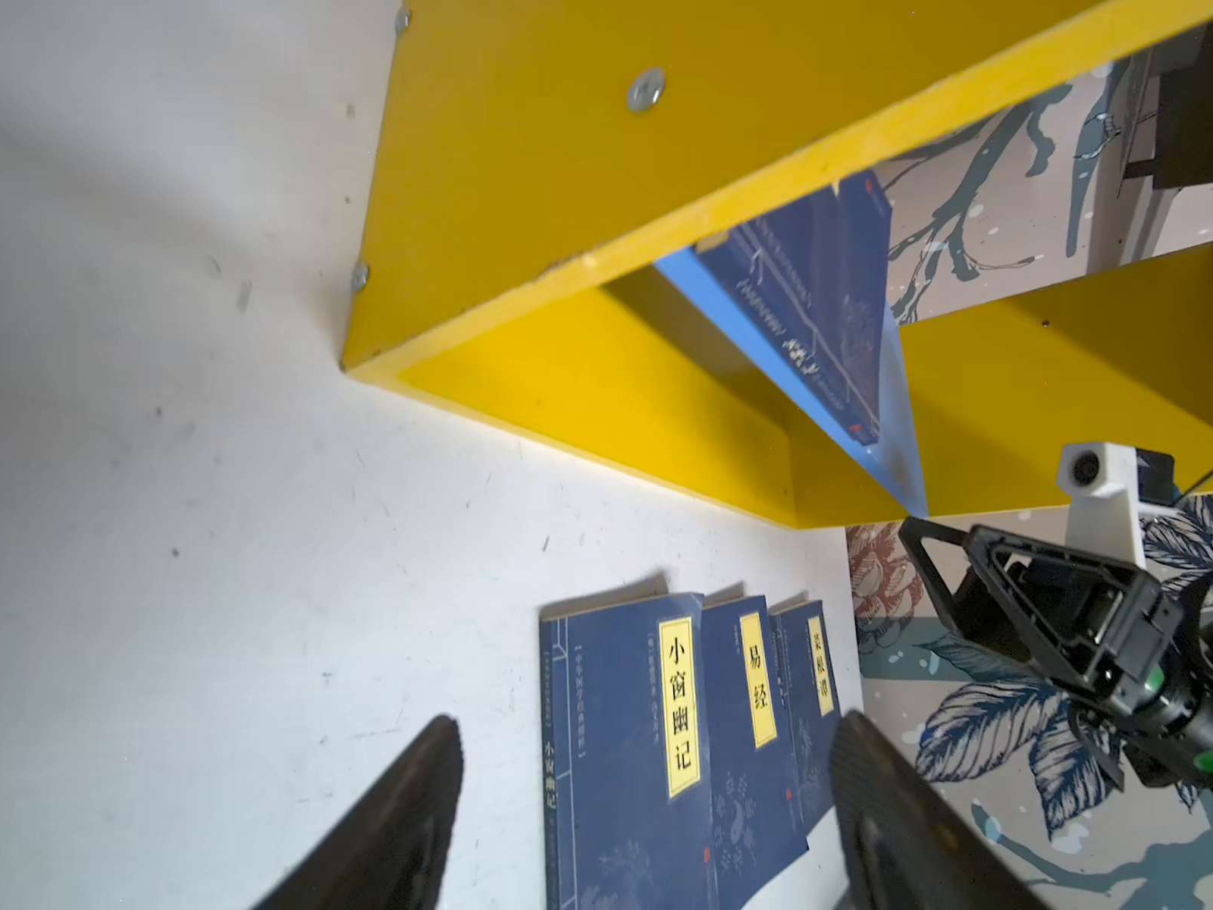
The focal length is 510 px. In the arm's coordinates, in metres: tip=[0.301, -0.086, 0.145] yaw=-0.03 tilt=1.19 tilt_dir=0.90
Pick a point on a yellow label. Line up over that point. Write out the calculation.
Yellow label: pixel (675, 633)
Where the gripper would land: (291, 709)
Error right in the image ~ 0.210 m
Error up in the image ~ 0.028 m
Image right, in the arm's axes = (cos(yaw), sin(yaw)) = (cos(-0.03), sin(-0.03)) = (1.000, -0.030)
Image up, in the arm's axes = (-sin(yaw), cos(yaw)) = (0.030, 1.000)
Move = error right * image right + error up * image up = 0.210 * (1.000, -0.030) + 0.028 * (0.030, 1.000) = (0.211, 0.022) m
Target = tip + move = (0.301, -0.086) + (0.211, 0.022) = (0.512, -0.064) m
Distance to move = sqrt(0.211**2 + 0.022**2) = 0.212 m
Lined up already (within 0.02 m)? 0.212 >= 0.02, so no
